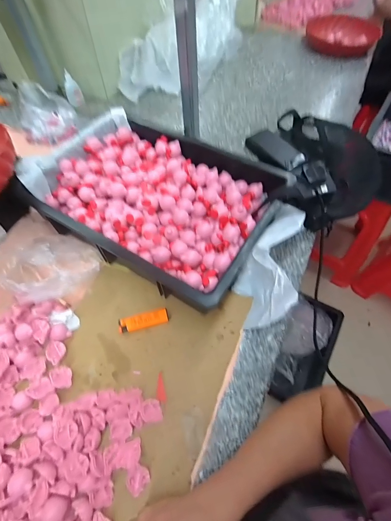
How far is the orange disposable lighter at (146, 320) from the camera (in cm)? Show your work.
Edges: (119, 327), (168, 314)
True size ~ 8.3 cm
Size in pixels = sqrt((168 - 119)**2 + (327 - 314)**2) = 51 px
Focal length ~ 270 px
Distance from the camera = focal length * true size / size in pixels = 270 * 8.3 / 51 = 43.9 cm
